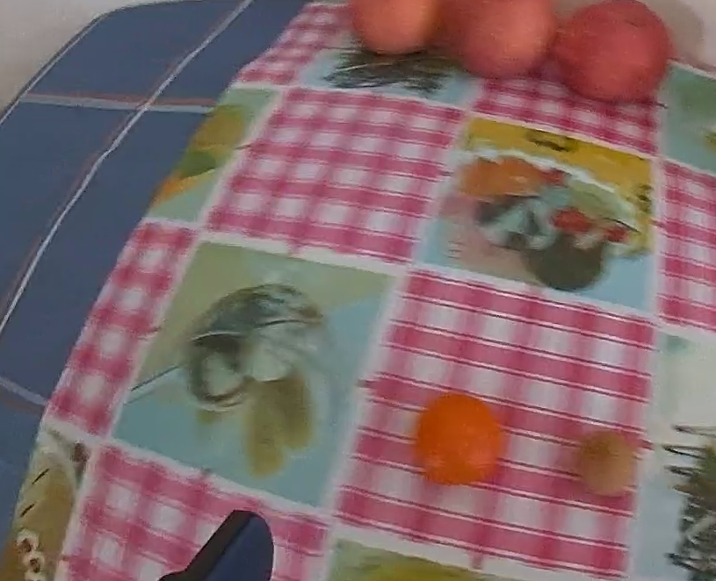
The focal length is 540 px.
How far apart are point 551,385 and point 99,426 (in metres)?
0.218

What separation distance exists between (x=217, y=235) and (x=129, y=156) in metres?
0.119

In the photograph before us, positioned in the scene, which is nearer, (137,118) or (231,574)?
(231,574)

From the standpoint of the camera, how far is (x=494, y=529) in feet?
0.634

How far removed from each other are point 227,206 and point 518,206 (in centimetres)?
16.0

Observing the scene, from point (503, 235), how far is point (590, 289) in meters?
0.051

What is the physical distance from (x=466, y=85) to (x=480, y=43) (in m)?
0.032

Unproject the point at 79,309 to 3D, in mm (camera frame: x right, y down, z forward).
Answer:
(-163, 6, 283)

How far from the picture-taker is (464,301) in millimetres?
247

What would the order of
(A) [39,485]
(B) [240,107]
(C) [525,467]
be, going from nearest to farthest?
(C) [525,467]
(A) [39,485]
(B) [240,107]

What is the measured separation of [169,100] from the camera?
0.373 metres

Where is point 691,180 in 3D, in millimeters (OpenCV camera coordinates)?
(193, -72, 273)

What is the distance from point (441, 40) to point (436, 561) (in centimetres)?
31.5

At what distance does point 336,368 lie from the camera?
0.240 metres

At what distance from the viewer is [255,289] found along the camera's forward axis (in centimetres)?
26.8

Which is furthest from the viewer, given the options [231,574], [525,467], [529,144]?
[529,144]

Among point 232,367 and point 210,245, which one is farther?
point 210,245

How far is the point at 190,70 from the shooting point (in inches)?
15.42

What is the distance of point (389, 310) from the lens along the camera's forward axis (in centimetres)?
25.0

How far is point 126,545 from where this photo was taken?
210mm

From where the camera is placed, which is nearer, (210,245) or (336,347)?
(336,347)

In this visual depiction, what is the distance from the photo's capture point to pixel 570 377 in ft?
0.723

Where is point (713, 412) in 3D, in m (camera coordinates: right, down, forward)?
(0.158, 0.053, 0.199)
